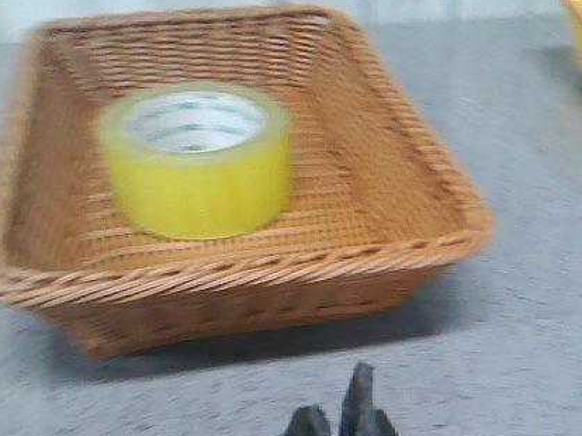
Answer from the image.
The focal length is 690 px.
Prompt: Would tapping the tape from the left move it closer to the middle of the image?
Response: yes

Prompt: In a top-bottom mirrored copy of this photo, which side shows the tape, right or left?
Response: left

